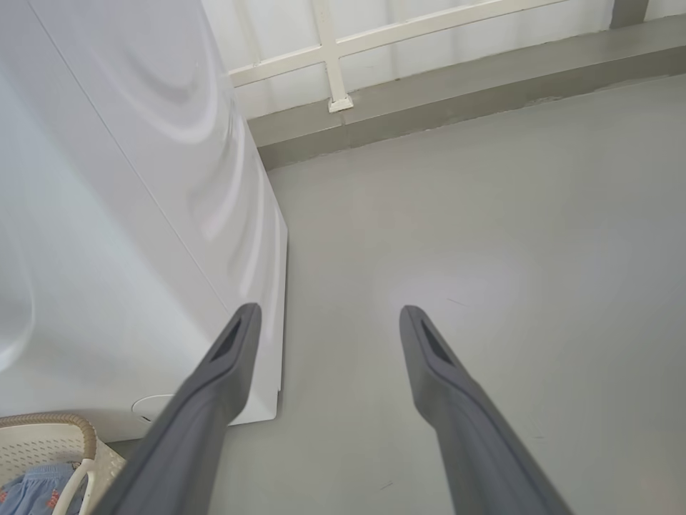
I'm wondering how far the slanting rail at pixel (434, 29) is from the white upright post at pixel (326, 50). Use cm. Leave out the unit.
28.2
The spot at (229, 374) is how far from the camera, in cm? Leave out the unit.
8.0
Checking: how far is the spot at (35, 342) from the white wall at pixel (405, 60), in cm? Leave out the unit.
112.9
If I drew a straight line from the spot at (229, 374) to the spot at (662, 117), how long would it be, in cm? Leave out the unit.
105.1
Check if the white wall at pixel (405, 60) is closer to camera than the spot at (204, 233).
No
